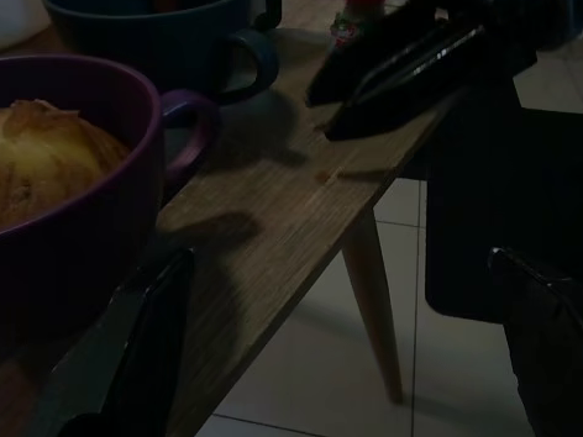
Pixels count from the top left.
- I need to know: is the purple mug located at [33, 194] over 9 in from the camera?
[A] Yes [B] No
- B
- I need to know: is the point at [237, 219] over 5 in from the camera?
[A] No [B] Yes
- B
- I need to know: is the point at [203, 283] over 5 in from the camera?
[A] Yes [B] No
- A
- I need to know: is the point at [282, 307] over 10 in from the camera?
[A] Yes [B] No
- B
